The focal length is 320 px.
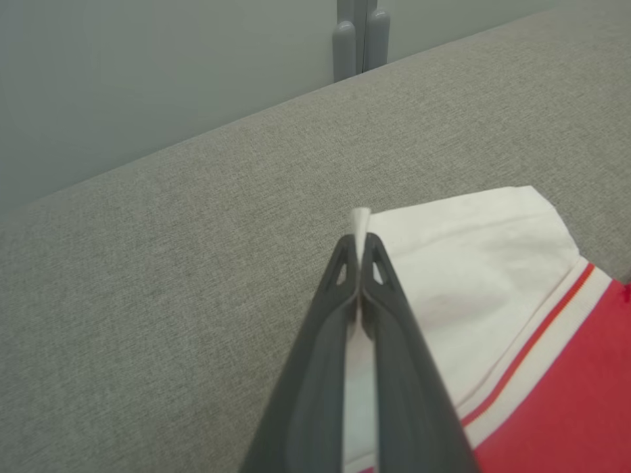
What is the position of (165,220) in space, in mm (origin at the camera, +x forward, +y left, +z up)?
(196, 88, 10)

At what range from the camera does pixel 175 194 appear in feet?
0.68

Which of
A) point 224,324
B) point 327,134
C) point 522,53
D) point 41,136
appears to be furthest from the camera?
point 41,136

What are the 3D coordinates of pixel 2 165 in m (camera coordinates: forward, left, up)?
(0.441, 0.417, 0.095)

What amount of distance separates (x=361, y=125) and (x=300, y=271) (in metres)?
0.12

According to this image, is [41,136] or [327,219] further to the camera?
[41,136]

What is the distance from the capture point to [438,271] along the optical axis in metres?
0.15

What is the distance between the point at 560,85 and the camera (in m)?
0.22

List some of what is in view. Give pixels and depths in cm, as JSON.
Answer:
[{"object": "grey post", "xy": [358, 37], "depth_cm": 51.0}]

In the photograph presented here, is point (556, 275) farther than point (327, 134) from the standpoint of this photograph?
No

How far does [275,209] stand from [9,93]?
0.41m

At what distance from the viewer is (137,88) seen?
0.43 meters

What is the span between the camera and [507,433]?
12.3 centimetres

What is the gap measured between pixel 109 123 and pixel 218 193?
0.37 metres

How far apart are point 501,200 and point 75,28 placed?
0.46 m

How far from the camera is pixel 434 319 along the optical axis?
148 mm

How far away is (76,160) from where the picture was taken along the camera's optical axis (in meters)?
0.48

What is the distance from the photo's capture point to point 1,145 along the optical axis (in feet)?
1.38
